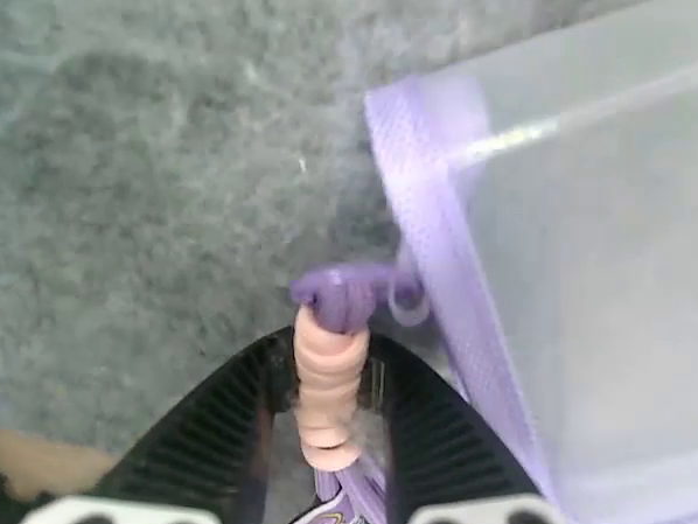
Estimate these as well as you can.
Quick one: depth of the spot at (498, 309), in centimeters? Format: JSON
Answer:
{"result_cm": 12.3}
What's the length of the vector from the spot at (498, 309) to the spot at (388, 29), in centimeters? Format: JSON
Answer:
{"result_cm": 6.6}
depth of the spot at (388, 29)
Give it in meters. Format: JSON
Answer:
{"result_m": 0.095}
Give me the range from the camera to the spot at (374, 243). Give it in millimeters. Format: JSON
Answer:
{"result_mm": 117}
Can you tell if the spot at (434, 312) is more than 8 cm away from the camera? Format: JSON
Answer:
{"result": true}
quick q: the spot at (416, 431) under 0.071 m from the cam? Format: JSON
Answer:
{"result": false}
